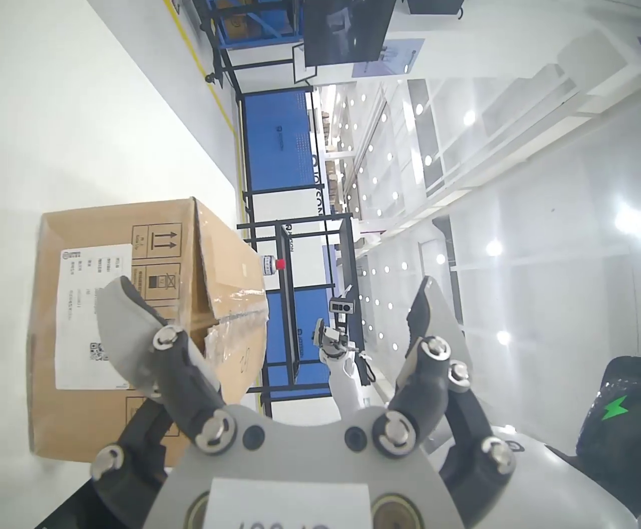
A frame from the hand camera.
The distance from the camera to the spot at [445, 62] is 2.91 m.
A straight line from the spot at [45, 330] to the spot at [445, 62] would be 4.35 m long.
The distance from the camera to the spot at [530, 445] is 0.36 m.
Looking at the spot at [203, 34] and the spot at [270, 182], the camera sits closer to the spot at [203, 34].
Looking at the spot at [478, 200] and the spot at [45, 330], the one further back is the spot at [478, 200].
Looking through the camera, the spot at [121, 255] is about 0.21 m away.
